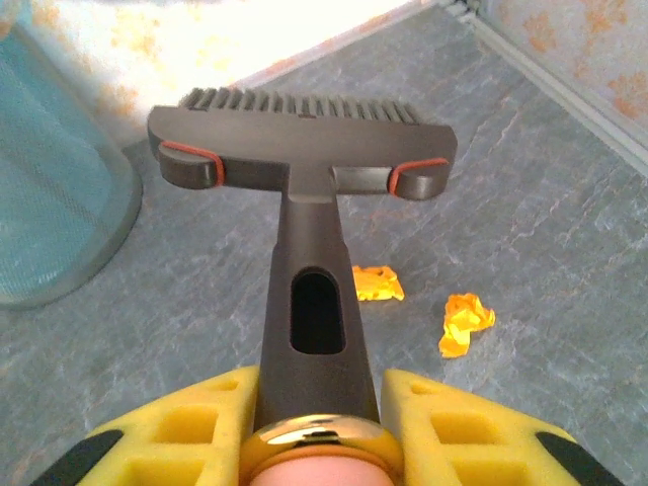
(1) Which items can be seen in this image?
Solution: The image shows a dark brush attachment, two crumpled orange scraps, a blue mesh-like bin and yellow gripper fingers.
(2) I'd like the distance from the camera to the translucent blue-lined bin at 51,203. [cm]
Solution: 34.0 cm.
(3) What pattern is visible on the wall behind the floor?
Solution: The wall is pale with blotchy orange floral-like markings.
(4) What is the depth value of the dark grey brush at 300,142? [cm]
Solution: 16.9 cm.
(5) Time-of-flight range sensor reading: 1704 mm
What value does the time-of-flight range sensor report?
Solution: 1704 mm
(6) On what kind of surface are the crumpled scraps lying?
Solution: A grey, marbled floor
